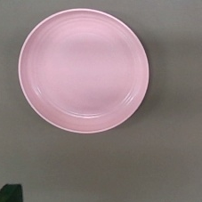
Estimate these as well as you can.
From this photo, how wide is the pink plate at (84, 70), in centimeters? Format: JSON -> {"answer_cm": 19.9}
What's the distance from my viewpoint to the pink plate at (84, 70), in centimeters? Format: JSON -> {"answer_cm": 54.9}
